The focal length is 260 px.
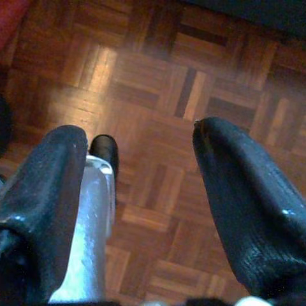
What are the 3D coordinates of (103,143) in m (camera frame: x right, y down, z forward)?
(-0.125, -0.024, 0.630)

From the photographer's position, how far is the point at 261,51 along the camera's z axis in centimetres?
66.7

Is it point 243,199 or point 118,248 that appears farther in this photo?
point 118,248

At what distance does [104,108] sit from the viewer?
646 millimetres

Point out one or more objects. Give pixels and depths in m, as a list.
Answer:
- parquet floor (190, 76): 0.657 m

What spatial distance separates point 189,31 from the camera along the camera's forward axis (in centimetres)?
64.2

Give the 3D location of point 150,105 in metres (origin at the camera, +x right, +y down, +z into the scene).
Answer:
(-0.009, -0.119, 0.655)

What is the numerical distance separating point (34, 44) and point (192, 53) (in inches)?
15.37

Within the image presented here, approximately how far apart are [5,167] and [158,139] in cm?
40.1

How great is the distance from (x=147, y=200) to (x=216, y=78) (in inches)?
14.28

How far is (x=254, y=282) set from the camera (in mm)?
64

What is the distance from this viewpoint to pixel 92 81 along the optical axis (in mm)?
634

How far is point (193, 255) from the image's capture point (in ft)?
2.339

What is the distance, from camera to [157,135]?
66.6 cm

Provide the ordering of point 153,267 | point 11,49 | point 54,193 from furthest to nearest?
point 153,267 → point 11,49 → point 54,193

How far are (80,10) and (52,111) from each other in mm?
255

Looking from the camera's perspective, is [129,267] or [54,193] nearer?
[54,193]

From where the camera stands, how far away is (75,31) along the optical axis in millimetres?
613
